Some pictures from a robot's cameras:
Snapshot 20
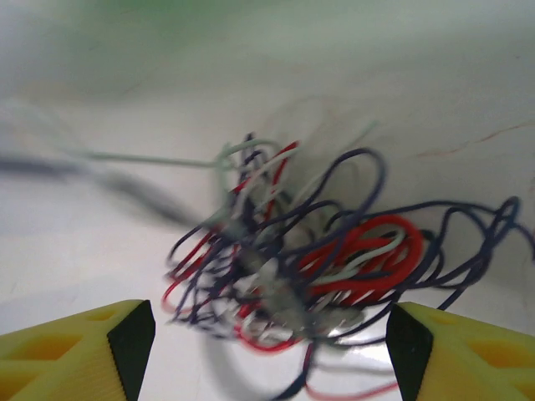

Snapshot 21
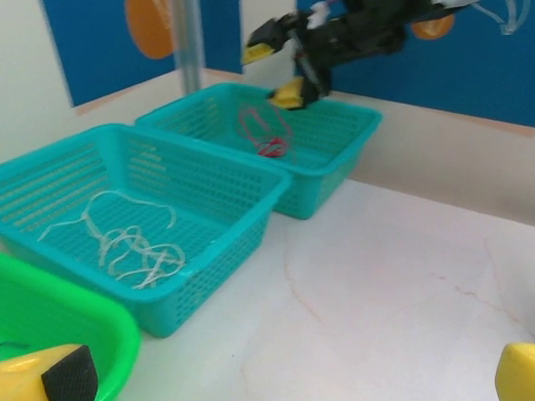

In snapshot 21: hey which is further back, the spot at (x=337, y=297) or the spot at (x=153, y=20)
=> the spot at (x=153, y=20)
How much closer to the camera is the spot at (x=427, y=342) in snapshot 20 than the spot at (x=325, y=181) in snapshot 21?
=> 0.498 metres
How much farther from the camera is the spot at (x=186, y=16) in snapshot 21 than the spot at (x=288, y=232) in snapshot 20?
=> 0.647 metres
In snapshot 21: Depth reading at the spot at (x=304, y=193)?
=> ~0.561 metres
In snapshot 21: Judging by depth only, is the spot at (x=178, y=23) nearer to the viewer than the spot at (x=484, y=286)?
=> no
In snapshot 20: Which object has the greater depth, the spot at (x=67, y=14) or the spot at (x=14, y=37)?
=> the spot at (x=14, y=37)
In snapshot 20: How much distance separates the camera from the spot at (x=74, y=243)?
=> ~0.229 metres
